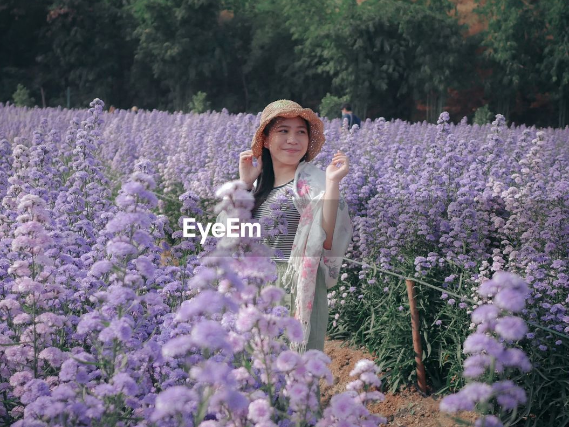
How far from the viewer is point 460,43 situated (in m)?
22.1

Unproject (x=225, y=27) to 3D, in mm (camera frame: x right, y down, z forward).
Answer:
(-2251, -7100, 26249)

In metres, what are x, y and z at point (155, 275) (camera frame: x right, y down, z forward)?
(-0.56, 0.27, 2.96)

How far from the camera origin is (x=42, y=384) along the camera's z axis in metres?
1.99

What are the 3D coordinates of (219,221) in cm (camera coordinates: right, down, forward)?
(-27, 3, 283)

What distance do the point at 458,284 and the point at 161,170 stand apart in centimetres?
402

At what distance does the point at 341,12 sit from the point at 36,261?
2459cm

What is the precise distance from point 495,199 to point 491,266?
97 centimetres

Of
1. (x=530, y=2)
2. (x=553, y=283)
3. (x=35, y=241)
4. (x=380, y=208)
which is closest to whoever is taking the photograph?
(x=35, y=241)

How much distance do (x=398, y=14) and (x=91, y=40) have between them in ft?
38.9

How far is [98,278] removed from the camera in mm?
2904

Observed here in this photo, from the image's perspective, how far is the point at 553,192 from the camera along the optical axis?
4453mm

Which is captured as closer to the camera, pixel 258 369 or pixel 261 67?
pixel 258 369

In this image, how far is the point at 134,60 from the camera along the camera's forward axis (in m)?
27.6

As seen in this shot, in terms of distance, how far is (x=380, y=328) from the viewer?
4.38 m

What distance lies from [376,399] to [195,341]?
1.80 ft

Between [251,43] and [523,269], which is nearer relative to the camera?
[523,269]

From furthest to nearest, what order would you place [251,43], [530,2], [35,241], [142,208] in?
[251,43] > [530,2] > [35,241] > [142,208]

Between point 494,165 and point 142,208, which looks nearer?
point 142,208

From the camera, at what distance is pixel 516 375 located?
3.34 metres

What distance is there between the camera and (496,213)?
5.02m

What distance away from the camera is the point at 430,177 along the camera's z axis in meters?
5.03

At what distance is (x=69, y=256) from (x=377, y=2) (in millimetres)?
23580
